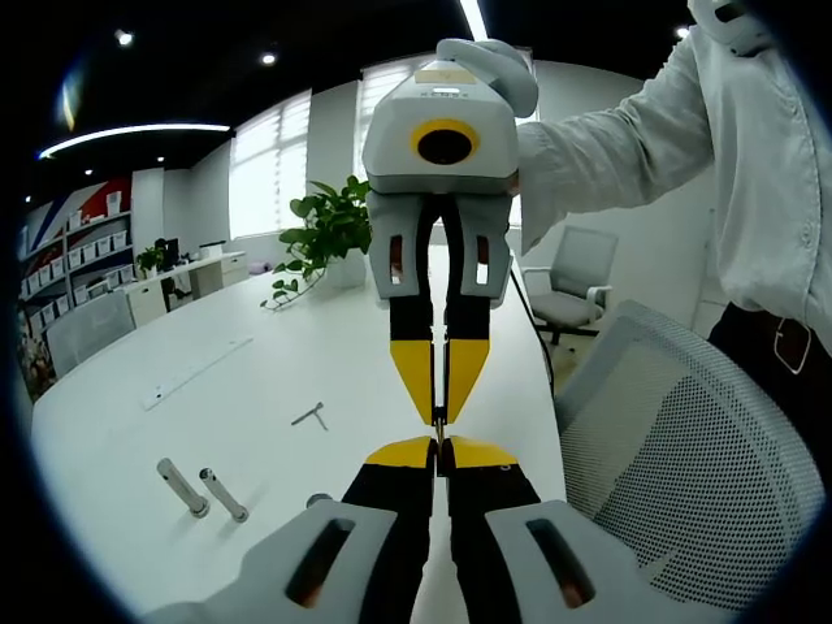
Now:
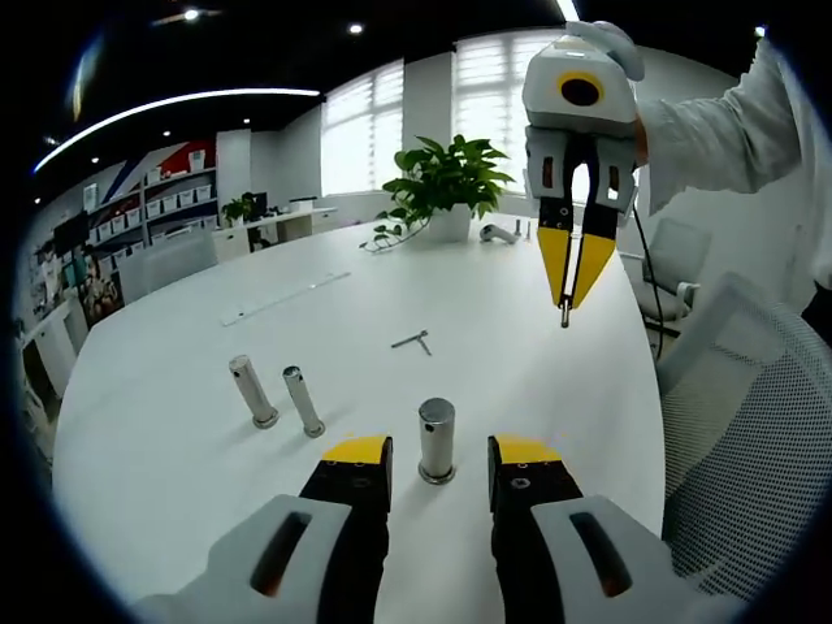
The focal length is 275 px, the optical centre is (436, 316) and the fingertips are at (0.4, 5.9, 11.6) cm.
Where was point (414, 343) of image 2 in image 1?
[311, 418]
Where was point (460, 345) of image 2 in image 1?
[356, 412]
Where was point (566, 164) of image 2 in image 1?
[418, 240]
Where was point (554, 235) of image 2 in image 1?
[411, 347]
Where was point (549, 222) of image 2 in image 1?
[402, 334]
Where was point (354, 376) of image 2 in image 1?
[263, 459]
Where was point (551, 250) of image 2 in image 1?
[410, 363]
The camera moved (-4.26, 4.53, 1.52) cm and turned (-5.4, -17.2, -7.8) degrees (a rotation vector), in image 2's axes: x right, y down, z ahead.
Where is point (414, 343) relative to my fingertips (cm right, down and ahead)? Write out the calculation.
Same point in image 1: (311, 418)
Lens distortion: too large to triangulate
Estimated depth ~ 31.8 cm
Right of the camera = (x - centre x) * depth / focal length = (414 - 436) * 31.8 / 275 = -2.5 cm
Down from the camera = (y - centre y) * depth / focal length = (343 - 316) * 31.8 / 275 = 3.1 cm
From the fingertips = (right, down, depth) - fingertips = (-2.5, 3.1, 31.8) - (0.4, 5.9, 11.6) = (-2.9, -2.8, 20.2) cm
Would closing now pinch that exact spot? no
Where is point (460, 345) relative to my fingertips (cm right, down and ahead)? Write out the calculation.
Same point in image 1: (356, 412)
Lens distortion: too large to triangulate
Estimated depth ~ 31.6 cm
Right of the camera = (x - centre x) * depth / focal length = (460 - 436) * 31.6 / 275 = 2.8 cm
Down from the camera = (y - centre y) * depth / focal length = (345 - 316) * 31.6 / 275 = 3.3 cm
From the fingertips = (right, down, depth) - fingertips = (2.8, 3.3, 31.6) - (0.4, 5.9, 11.6) = (2.4, -2.6, 20.0) cm
Would closing now pinch that exact spot? no
